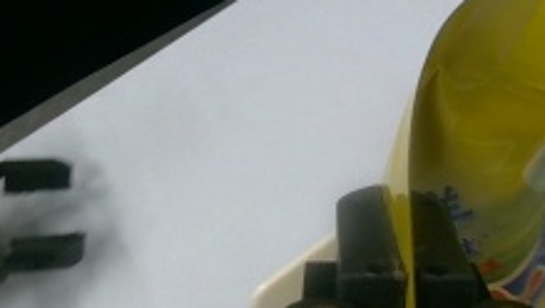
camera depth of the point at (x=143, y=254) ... 34 centimeters
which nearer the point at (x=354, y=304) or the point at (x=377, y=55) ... the point at (x=354, y=304)
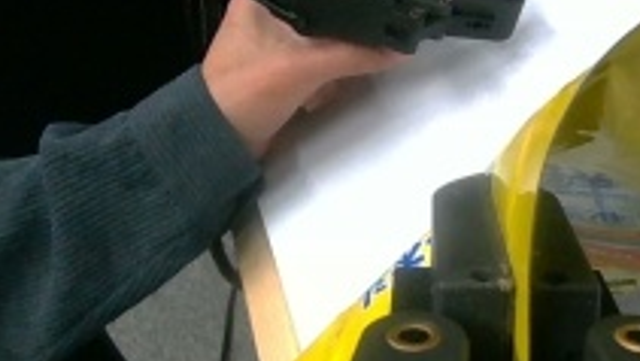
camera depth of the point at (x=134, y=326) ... 142 centimeters
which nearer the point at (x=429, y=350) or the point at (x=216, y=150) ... the point at (x=429, y=350)
